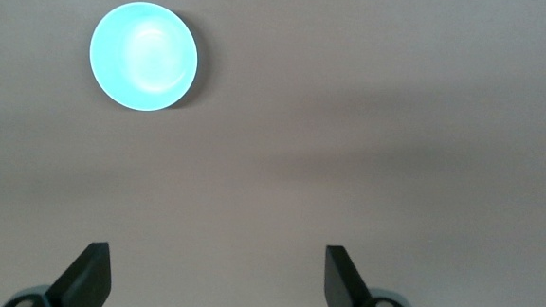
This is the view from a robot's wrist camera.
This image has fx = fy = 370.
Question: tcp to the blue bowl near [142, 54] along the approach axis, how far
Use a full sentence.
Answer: Depth-wise, along the approach, the blue bowl near [142, 54] lies in front of the fingers by 29.0cm.

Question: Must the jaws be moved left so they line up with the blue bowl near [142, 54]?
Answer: yep

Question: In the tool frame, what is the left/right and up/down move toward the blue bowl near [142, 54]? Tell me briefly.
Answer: Shift 10.9cm left and 10.5cm up.

